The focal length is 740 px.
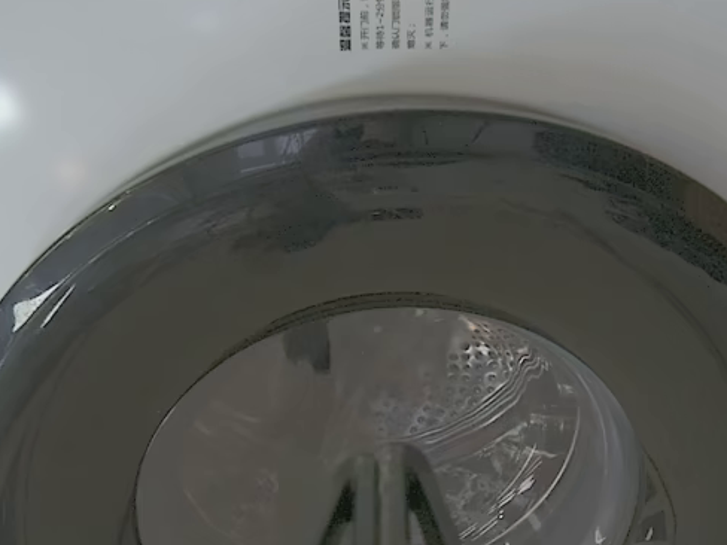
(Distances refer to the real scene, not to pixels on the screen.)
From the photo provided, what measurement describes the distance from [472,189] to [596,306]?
76 millimetres

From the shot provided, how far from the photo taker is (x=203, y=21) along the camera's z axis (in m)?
0.29

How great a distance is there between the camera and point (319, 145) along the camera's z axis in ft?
0.88

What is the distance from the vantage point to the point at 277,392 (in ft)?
1.35

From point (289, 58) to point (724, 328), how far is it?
0.687ft

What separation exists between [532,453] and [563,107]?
0.691 feet

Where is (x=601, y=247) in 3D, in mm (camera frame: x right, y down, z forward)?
(94, -9, 287)

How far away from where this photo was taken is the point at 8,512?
1.148 feet

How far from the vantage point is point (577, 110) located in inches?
11.93

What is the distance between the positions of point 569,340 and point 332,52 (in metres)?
0.15

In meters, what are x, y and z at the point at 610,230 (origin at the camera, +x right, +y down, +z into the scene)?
(0.096, -0.016, 0.283)

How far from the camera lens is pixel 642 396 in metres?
0.33

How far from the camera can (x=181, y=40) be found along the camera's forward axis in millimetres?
292

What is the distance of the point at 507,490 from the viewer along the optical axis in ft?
1.44

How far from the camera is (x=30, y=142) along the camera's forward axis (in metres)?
0.31

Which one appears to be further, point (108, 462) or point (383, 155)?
point (108, 462)

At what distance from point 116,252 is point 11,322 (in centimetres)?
6.0

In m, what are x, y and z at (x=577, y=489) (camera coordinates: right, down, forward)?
(0.124, 0.126, 0.405)

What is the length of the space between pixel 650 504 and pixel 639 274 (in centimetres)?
15.1

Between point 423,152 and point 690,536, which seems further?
point 690,536
